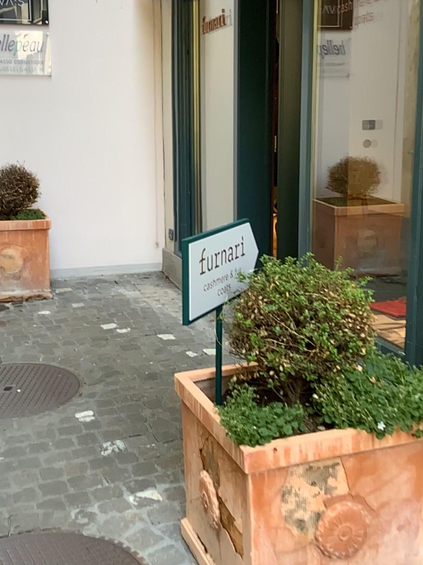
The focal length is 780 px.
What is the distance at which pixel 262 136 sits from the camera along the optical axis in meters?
4.46

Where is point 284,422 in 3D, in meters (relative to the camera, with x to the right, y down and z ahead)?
(0.18, 0.35, 1.98)

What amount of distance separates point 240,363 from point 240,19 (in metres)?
2.87

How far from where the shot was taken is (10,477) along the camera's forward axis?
114 inches

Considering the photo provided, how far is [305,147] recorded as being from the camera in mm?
3615

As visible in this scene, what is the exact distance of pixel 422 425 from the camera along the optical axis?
2.04 meters

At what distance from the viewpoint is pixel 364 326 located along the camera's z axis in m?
2.13

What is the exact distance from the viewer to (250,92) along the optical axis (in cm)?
445

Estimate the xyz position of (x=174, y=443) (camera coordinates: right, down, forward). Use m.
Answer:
(-0.15, 0.65, 3.13)

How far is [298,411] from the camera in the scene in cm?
204

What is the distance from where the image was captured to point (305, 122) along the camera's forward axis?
356cm

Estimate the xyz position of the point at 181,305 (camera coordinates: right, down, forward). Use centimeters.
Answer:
(-8, 6, 207)

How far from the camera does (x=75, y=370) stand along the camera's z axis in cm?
394
